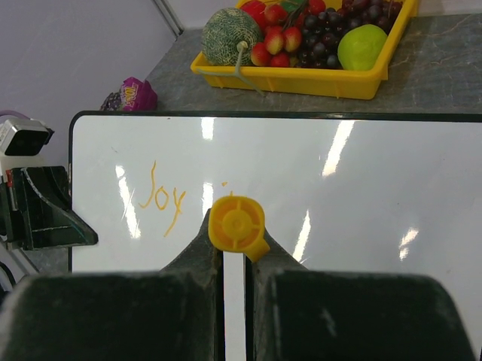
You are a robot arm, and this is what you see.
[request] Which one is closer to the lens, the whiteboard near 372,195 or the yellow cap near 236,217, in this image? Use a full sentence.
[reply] In this photo, of the whiteboard near 372,195 and the yellow cap near 236,217, the one closer to the camera is the yellow cap.
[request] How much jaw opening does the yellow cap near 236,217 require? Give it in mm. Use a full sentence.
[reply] From the image, the width of the yellow cap near 236,217 is estimated at 15mm.
